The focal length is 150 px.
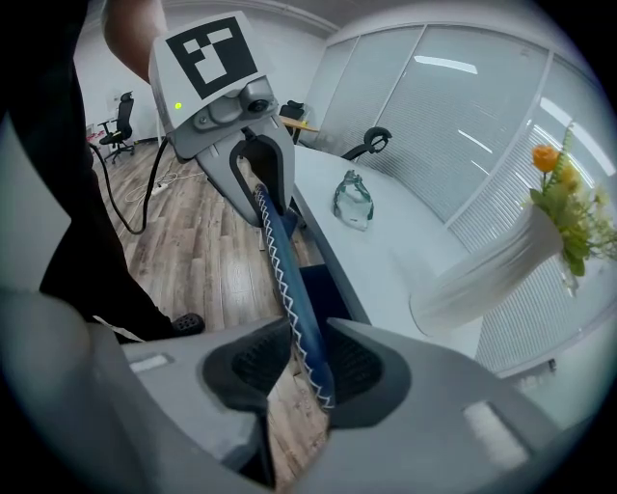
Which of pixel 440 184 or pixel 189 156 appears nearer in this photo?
pixel 189 156

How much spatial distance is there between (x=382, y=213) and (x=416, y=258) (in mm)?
171

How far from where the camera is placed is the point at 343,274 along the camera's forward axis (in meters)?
0.216

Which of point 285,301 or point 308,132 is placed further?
point 308,132

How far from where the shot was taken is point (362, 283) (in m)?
0.212

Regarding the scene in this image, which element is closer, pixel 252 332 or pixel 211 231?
pixel 252 332

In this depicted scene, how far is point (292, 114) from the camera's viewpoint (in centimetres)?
227.4

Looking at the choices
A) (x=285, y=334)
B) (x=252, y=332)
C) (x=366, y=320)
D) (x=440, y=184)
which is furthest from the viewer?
(x=440, y=184)

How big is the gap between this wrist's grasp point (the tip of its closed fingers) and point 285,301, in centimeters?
1.8

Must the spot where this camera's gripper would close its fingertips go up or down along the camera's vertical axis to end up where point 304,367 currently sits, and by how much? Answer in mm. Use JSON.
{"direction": "down", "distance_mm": 38}

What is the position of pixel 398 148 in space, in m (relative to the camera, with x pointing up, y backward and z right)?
(0.842, -0.966, 0.737)

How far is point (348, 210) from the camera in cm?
28.3

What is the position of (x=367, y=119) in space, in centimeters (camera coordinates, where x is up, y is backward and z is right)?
(134.4, -115.5, 59.1)

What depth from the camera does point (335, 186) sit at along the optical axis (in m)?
0.428

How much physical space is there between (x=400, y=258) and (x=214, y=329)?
916 mm

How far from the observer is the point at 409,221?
47.6 cm

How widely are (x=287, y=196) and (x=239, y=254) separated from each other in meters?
0.974

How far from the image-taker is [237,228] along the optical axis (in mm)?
1135

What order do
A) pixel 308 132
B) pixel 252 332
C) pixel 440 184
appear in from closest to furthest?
1. pixel 252 332
2. pixel 440 184
3. pixel 308 132

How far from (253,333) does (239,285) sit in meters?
0.918

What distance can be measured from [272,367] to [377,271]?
0.219m

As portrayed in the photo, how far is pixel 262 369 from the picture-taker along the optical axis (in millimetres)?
70

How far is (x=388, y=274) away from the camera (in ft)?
0.803

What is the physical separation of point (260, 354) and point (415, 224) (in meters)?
0.630

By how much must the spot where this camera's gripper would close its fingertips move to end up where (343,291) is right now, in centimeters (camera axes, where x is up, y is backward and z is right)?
(-1.5, -11.0, 5.7)

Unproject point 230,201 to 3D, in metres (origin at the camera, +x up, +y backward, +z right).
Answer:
(0.046, -0.128, -0.079)

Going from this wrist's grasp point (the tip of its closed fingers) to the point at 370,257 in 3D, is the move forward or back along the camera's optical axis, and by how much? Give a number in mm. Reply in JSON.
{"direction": "forward", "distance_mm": 153}
